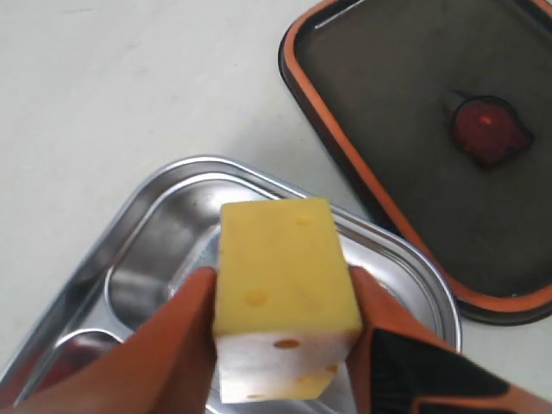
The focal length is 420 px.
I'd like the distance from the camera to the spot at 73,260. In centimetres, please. Roughly 24.9 centimetres.
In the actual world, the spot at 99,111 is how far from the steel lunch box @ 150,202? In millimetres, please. About 122 millimetres.
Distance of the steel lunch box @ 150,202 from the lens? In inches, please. Maybe 7.7 inches.
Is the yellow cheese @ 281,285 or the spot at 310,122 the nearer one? The yellow cheese @ 281,285.
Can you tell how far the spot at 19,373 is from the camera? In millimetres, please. Its depth is about 178 millimetres.
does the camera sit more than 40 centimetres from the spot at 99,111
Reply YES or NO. NO
